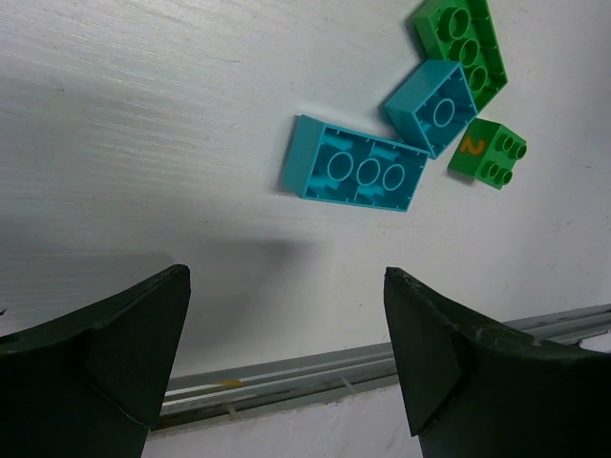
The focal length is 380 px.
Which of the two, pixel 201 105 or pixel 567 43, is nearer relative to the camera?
pixel 201 105

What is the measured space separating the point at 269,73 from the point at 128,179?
2.69 inches

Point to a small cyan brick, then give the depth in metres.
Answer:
(431, 107), 0.170 metres

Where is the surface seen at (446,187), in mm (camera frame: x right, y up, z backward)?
(91, 28, -230)

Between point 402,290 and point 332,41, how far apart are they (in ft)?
0.345

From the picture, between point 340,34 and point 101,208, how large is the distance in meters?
0.118

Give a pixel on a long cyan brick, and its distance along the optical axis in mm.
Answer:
(355, 175), 165 mm

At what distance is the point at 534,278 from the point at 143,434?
360mm

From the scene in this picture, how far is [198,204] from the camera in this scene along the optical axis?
0.158 m

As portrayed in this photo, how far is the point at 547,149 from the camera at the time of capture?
0.873 ft

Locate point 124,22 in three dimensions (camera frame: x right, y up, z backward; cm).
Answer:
(-5.6, 6.7, -11.9)

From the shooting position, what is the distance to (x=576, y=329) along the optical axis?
1.595 ft

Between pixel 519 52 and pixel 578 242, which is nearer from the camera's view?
pixel 519 52

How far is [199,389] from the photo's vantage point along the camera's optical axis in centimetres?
21.8

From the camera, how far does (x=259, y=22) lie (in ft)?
0.452

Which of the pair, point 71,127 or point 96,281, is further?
point 96,281

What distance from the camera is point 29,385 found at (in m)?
0.062

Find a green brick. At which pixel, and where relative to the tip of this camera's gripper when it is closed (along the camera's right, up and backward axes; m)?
(465, 43), offset (0.083, 0.105, -0.023)

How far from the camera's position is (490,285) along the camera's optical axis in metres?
0.313

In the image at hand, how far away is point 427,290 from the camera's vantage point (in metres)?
0.114
